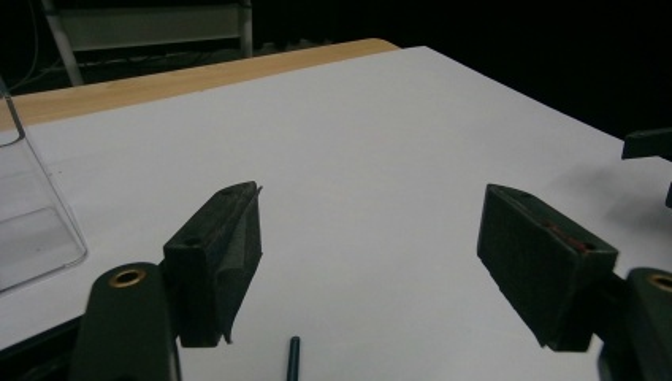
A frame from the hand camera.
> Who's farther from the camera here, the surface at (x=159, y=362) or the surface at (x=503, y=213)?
surface at (x=503, y=213)
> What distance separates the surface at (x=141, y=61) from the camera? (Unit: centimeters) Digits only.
184.7
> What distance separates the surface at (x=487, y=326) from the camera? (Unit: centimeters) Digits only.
21.5
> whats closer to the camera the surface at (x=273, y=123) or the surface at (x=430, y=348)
surface at (x=430, y=348)
